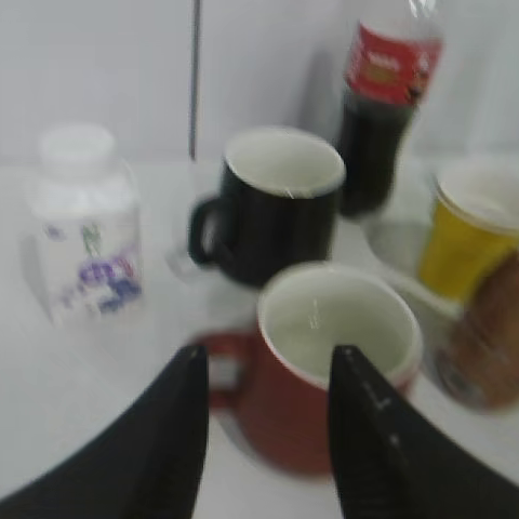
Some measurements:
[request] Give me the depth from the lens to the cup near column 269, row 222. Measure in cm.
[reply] Roughly 33.8 cm.
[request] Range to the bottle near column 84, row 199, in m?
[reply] Roughly 0.281 m.
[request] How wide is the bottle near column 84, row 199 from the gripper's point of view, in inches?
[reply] Roughly 2.1 in.
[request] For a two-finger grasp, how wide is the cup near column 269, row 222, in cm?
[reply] Roughly 8.0 cm.
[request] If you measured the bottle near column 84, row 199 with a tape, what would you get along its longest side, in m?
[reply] Roughly 0.114 m.
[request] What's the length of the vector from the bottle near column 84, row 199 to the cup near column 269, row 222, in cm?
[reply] Roughly 11.5 cm.
